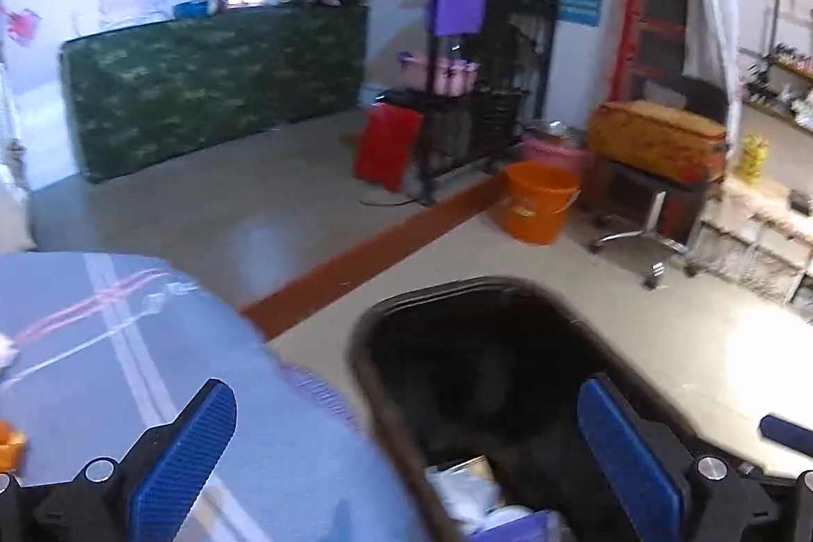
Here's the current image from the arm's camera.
Operator: can you tell me if the dark trash bin near (469, 368) is down or up from the orange bucket near (543, 192) in the picture?
Robot: down
Operator: From this view, does the orange bucket near (543, 192) appear wider than 20 cm? Return a boolean.
Robot: true
Operator: does moving the orange bucket near (543, 192) to the dark trash bin near (469, 368) mean bringing it closer to the camera or farther from the camera?
Robot: closer
Operator: In this wrist photo, which way must the orange bucket near (543, 192) be shifted sideways to sit at the horizontal centre?
Robot: left
